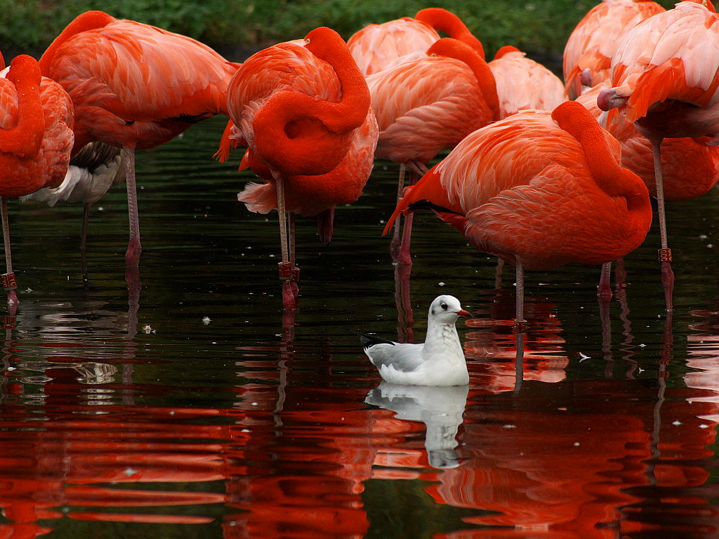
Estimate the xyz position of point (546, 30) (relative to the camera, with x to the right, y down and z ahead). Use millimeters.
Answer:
(2595, -3320, 32565)

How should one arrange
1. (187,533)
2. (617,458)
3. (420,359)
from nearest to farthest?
(187,533)
(617,458)
(420,359)

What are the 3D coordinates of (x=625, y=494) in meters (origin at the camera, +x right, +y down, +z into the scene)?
(0.69, 0.59, 6.13)

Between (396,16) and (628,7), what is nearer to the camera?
(628,7)

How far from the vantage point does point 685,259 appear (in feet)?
43.0

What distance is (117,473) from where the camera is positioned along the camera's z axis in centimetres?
641

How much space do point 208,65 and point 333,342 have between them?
344 cm

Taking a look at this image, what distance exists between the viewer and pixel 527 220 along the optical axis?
938 centimetres

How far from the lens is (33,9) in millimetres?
31863

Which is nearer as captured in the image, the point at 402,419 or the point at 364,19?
the point at 402,419

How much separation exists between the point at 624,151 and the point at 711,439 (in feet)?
16.0

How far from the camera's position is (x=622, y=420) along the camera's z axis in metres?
7.41

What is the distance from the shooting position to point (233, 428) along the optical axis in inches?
285

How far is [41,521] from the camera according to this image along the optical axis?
227 inches

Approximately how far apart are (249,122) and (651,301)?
6.80 ft

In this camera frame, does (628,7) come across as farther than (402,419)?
Yes

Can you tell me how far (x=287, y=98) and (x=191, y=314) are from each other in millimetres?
1080

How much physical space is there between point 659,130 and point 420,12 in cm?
710

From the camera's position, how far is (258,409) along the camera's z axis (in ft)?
25.0

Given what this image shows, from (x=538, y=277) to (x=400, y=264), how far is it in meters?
0.84

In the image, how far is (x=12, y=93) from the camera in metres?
10.7

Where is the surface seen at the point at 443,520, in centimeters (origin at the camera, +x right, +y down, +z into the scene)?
(21, 62, 583)

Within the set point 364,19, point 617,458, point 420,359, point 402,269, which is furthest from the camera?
point 364,19
